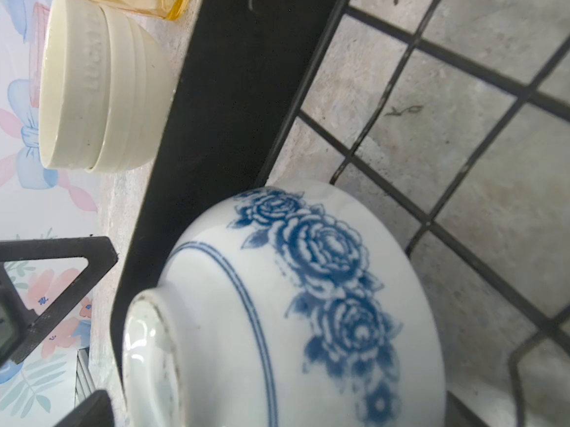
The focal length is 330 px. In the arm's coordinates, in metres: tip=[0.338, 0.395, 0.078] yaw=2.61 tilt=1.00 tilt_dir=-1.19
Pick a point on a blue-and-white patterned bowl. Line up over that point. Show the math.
Blue-and-white patterned bowl: at (284, 361)
Spot straight below the gripper: (381, 363)
Offset right in the image ≈ 0.018 m, after correcting for the viewing angle (in raw pixels, the point is left of the landing spot)
Offset up in the image ≈ 0.019 m
Image right, in the arm's axes = (cos(yaw), sin(yaw)) = (cos(2.61), sin(2.61)) = (-0.862, 0.507)
Image up, in the arm's axes = (-sin(yaw), cos(yaw)) = (-0.507, -0.862)
Move = offset right * image right + offset up * image up = 0.018 * (-0.862, 0.507) + 0.019 * (-0.507, -0.862) = (-0.025, -0.007) m
New position = tip + move = (0.338, 0.395) + (-0.025, -0.007) = (0.313, 0.388) m
Distance to move = sqrt((-0.025)^2 + (-0.007)^2) = 0.026 m
Lined up before moving (within 0.02 m)? 0.026 >= 0.02, so no
